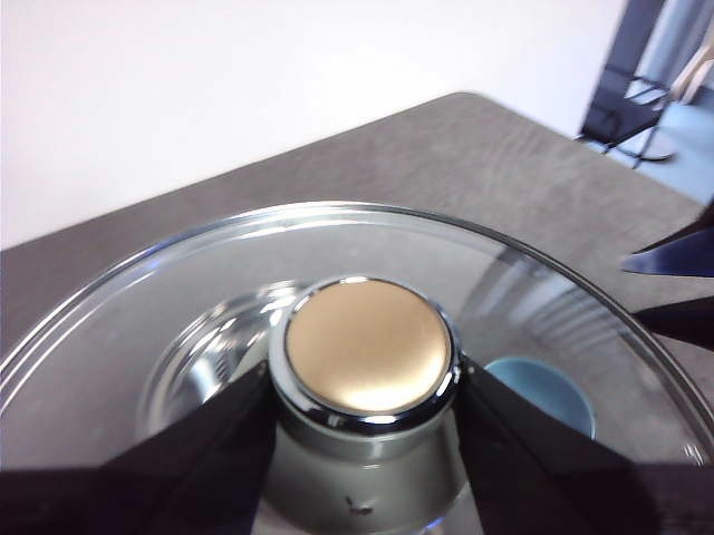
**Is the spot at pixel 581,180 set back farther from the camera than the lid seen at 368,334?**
Yes.

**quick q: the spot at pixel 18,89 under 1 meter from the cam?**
Yes.

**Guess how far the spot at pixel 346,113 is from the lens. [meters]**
Approx. 0.963 meters.

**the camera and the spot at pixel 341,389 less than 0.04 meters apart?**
No.

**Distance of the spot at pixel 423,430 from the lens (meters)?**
Approx. 0.101 meters.

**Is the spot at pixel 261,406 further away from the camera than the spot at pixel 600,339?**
No.

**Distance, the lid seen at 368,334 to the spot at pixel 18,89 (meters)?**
Approx. 0.681 meters.

